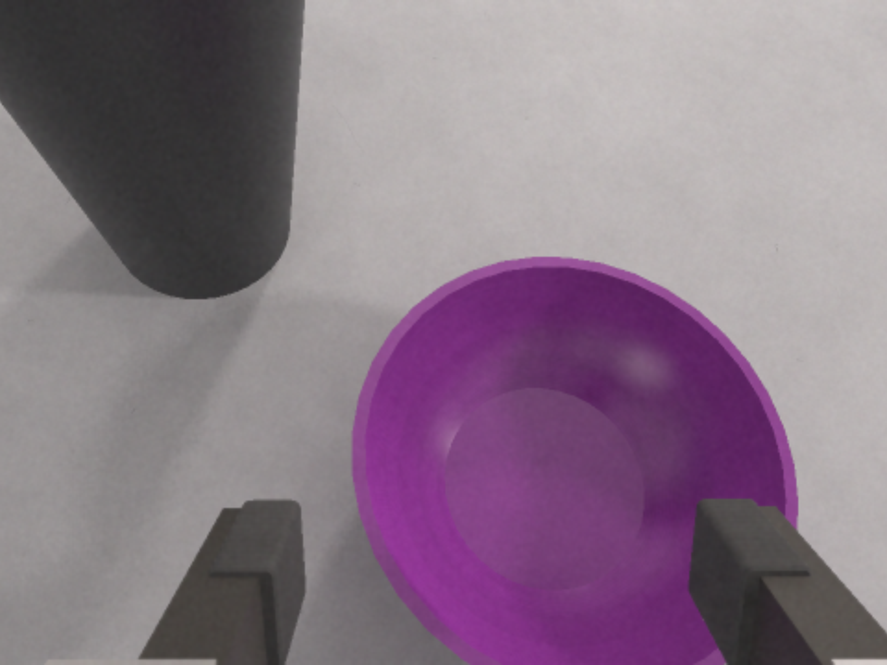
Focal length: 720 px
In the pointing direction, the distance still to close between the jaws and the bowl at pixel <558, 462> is 6.2 cm.
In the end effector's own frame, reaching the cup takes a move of 6.3 cm to the left, 7.5 cm up and 2.2 cm forward.
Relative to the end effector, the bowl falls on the right.
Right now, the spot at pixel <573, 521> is 6.3 cm from the gripper tips.
